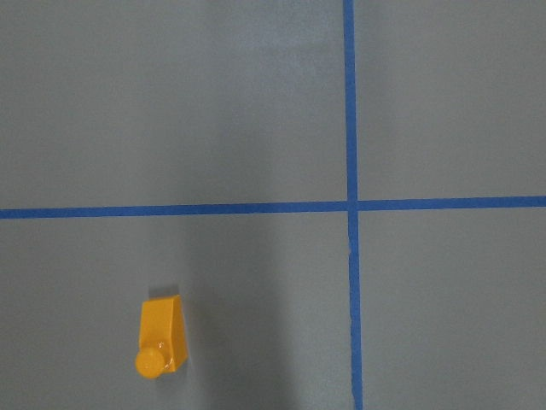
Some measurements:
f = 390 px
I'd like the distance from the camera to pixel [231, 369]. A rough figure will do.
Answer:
0.39 meters
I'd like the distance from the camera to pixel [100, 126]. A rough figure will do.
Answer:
0.40 meters
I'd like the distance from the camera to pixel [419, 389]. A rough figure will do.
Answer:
0.37 meters
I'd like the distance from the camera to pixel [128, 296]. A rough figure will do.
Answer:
0.40 meters
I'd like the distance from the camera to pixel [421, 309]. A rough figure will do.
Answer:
0.37 meters
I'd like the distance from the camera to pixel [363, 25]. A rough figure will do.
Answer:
0.38 meters
